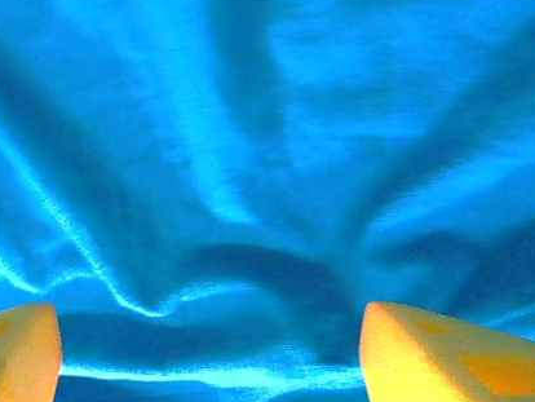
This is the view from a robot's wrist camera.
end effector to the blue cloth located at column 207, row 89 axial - 3.6 in
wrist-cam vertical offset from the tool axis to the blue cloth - 0.5 in up
